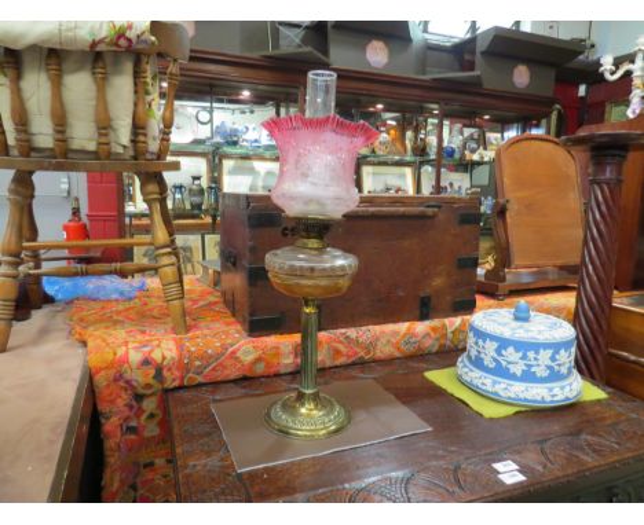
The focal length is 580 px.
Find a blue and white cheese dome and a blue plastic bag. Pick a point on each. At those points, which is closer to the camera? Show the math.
Blue and white cheese dome: pixel (520, 358), depth ≈ 121.7 cm
Blue plastic bag: pixel (92, 287), depth ≈ 176.9 cm
Comparison: 121.7 < 176.9
Answer: blue and white cheese dome
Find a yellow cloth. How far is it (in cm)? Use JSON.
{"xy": [487, 403], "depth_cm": 125.6}
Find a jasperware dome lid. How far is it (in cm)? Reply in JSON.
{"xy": [523, 325], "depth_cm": 125.8}
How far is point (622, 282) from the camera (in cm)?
189.4
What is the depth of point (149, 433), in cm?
132.9
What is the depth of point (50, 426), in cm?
103.2
